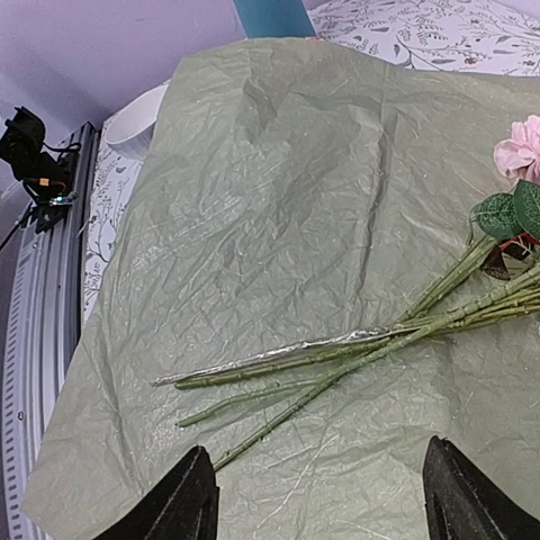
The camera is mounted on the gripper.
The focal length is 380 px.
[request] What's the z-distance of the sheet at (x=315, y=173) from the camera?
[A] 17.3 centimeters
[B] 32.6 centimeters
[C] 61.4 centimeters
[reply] [B]
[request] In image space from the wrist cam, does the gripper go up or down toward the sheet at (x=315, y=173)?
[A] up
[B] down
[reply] [A]
